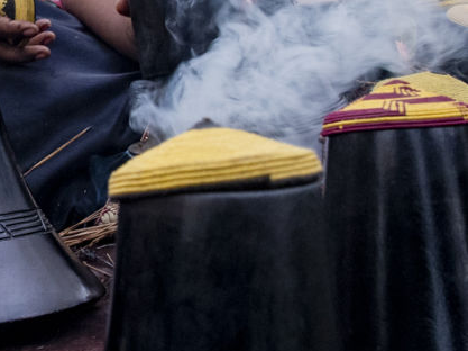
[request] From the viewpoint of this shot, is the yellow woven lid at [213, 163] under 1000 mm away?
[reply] Yes
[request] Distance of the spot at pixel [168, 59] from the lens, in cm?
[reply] 132.2 cm
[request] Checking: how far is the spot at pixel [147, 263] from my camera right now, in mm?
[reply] 809 mm
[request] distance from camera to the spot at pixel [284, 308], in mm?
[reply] 794 mm
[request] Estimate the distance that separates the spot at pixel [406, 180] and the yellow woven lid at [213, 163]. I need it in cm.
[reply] 24.9 cm
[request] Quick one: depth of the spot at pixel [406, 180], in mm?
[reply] 983 mm
